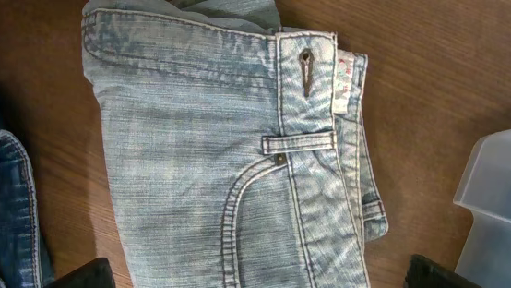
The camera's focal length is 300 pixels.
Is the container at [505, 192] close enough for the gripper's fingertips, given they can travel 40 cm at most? Yes.
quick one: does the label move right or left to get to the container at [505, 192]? right
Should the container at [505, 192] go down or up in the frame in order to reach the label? up
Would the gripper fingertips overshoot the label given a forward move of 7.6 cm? No.
